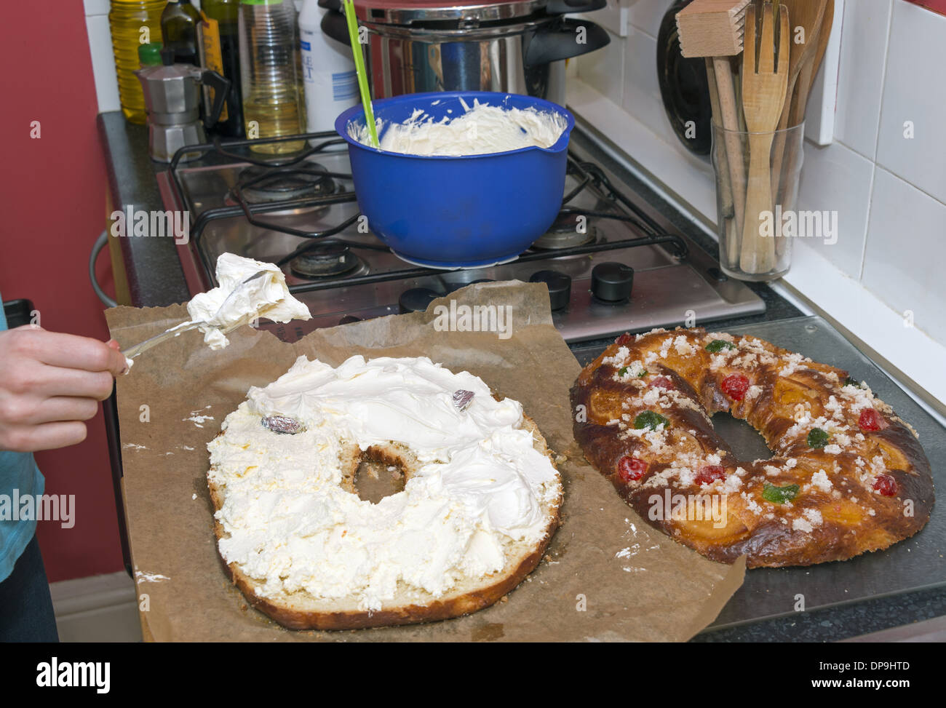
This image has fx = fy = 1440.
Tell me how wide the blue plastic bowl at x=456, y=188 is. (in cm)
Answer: About 20.2 centimeters
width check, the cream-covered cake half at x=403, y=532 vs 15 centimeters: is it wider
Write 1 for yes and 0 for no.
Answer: 1
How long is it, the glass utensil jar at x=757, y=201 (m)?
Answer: About 0.142 meters
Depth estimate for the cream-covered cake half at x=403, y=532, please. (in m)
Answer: About 1.119 meters
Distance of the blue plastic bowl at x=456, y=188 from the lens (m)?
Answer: About 1.362 meters
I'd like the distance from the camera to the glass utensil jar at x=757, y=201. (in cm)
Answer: About 137.5 centimeters
